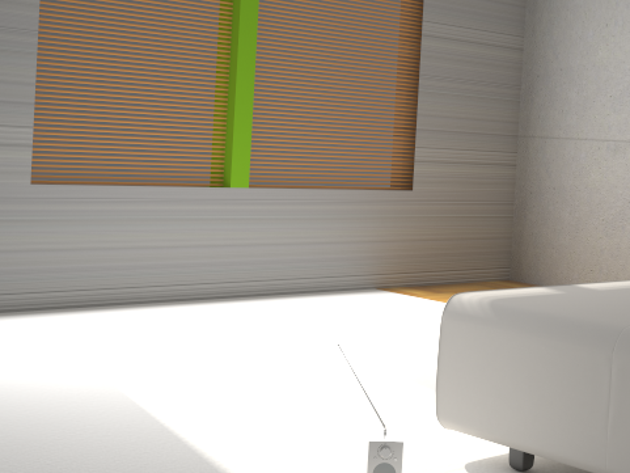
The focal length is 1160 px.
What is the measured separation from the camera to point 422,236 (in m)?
8.05

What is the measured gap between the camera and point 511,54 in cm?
846

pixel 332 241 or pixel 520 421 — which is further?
pixel 332 241

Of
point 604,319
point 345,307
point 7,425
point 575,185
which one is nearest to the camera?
point 604,319

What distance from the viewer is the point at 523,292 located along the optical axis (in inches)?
152

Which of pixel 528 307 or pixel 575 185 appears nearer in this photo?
pixel 528 307

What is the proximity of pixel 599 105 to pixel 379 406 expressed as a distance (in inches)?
170

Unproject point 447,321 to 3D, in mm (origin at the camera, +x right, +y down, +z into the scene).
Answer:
(424, 272, 3706)

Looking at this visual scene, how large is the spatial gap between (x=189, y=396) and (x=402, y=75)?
399 centimetres

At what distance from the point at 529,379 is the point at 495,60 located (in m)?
5.24

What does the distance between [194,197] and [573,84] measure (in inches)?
119

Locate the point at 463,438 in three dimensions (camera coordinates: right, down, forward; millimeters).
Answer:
(508, 689, 3983)

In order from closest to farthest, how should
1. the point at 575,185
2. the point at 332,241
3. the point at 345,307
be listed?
the point at 345,307 < the point at 332,241 < the point at 575,185

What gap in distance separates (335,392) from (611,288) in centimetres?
118

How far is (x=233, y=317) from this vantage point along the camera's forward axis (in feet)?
20.7

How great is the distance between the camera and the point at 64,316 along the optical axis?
6.11 meters

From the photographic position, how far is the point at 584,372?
3290mm

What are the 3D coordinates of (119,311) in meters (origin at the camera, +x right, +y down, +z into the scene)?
(-1.04, 0.40, 6.36)

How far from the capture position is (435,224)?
26.6 feet

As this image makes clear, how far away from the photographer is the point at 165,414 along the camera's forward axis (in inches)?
163

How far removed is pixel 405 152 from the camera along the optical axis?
26.8 feet

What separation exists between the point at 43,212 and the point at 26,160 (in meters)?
0.29

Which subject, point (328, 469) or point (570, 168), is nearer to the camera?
point (328, 469)
